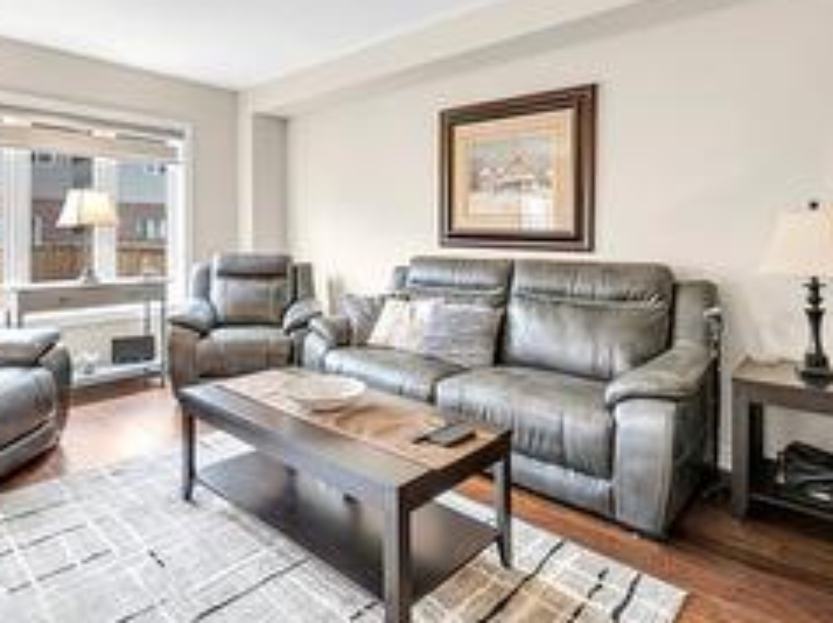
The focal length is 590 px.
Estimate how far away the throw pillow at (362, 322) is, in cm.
352.9
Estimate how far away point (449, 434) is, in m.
1.826
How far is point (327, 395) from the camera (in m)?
2.174
